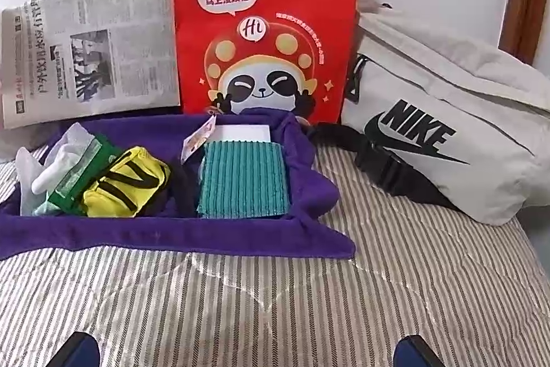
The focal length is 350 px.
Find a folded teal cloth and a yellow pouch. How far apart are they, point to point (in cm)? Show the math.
Folded teal cloth: pixel (243, 180), depth ~ 34.6 cm
Yellow pouch: pixel (127, 185), depth ~ 36.3 cm
Difference across the image ~ 12.7 cm
Depth difference = 36.3 - 34.6 = 1.7 cm
Total distance = sqrt(difference across the image**2 + depth difference**2) = sqrt(12.7**2 + 1.7**2) = 12.8 cm
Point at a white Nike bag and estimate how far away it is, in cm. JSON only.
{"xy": [466, 123], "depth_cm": 32.3}
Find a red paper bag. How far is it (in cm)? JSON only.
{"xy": [269, 33], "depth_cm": 38.5}
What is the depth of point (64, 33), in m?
0.38
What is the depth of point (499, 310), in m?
0.28
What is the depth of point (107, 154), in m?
0.40
